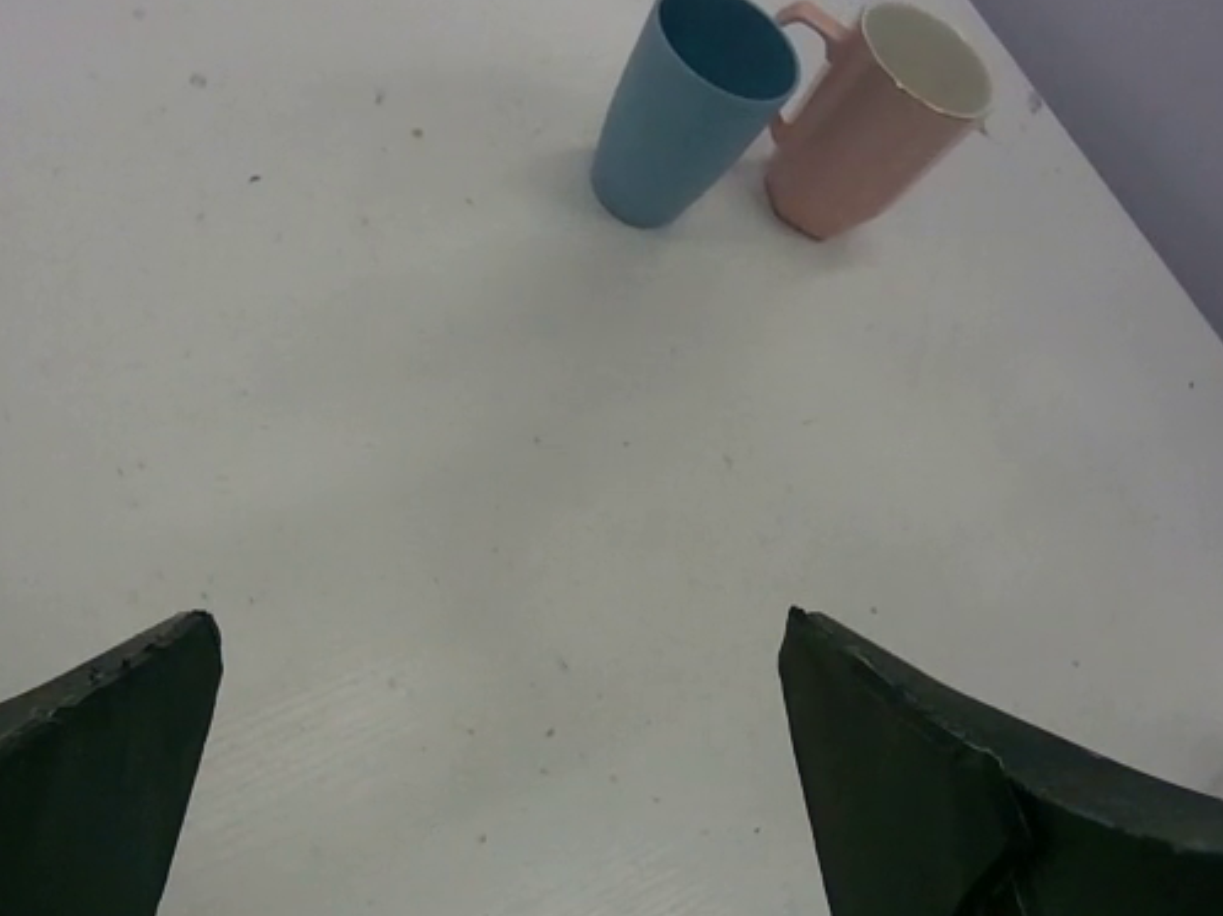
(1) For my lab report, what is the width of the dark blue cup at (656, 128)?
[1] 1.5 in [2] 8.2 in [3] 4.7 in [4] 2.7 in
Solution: 4
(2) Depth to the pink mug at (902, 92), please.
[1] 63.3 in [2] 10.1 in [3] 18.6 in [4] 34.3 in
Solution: 3
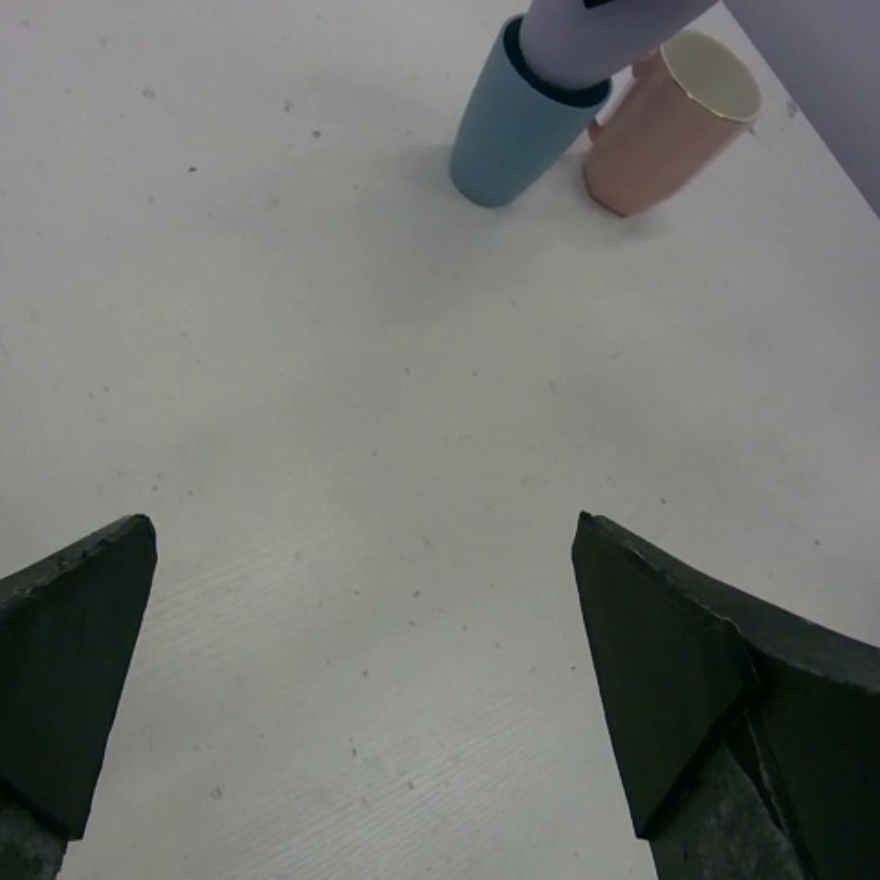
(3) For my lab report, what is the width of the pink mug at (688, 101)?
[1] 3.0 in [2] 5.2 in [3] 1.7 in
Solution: 1
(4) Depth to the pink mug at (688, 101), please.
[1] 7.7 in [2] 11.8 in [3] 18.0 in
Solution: 3
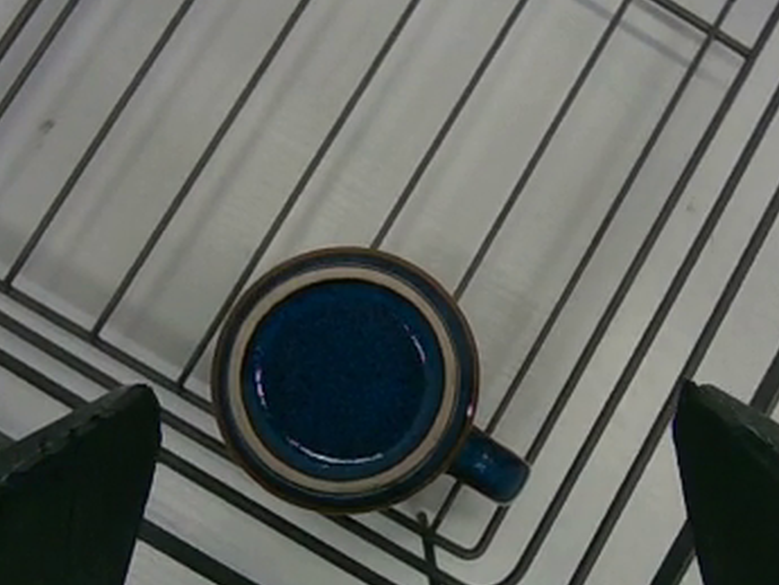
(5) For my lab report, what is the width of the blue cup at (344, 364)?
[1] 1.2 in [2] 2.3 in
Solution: 2
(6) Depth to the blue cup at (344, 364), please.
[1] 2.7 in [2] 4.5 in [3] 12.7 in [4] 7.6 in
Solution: 4
